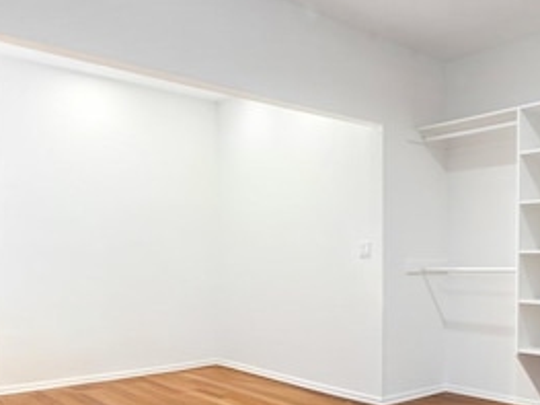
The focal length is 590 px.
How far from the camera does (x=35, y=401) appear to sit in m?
4.77

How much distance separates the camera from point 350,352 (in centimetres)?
452

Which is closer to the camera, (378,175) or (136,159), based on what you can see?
(378,175)

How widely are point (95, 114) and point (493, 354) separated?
4056 mm

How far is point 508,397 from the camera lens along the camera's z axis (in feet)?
13.2

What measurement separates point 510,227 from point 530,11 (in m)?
1.48

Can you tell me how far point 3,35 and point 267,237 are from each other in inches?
119

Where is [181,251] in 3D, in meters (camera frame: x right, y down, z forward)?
(-0.81, 0.52, 6.18)

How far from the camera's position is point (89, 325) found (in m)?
5.57

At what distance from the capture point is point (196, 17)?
3.61 metres

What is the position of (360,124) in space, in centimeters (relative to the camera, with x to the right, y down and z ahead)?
(71, -58, 451)

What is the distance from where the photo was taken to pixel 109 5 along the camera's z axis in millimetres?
3338

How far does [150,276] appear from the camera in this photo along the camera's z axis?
19.6 ft

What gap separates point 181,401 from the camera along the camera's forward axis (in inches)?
180

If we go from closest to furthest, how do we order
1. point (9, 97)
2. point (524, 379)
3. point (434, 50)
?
point (524, 379), point (434, 50), point (9, 97)

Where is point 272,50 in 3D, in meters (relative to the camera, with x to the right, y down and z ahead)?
(0.06, -0.92, 3.88)

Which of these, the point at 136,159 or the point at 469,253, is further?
the point at 136,159

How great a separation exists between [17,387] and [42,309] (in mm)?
651

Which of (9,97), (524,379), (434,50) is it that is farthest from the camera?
(9,97)

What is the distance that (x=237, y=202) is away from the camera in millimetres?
6154

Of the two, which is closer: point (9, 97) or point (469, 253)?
point (469, 253)

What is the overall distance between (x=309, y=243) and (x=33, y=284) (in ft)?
7.55

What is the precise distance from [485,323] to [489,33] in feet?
7.06
